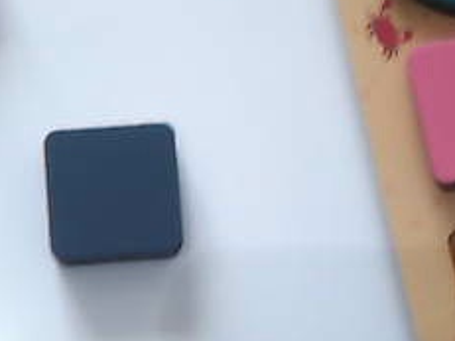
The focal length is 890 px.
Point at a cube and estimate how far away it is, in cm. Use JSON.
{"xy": [113, 196], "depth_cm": 23.3}
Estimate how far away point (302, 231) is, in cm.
23.3
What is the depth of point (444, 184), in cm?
21.9
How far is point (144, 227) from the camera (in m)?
0.232
